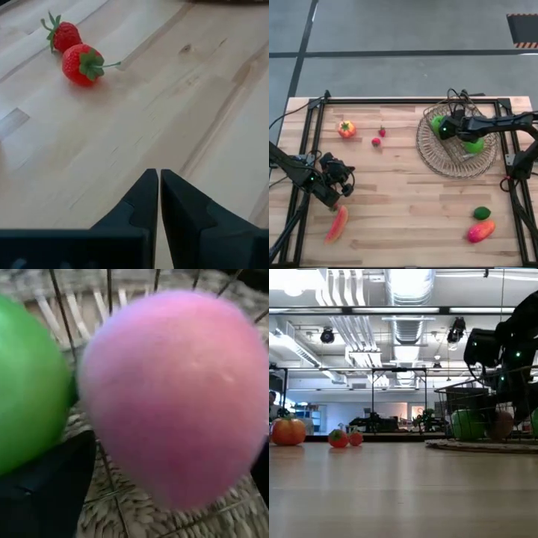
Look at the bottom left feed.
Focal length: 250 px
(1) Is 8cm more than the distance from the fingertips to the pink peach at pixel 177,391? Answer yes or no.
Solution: yes
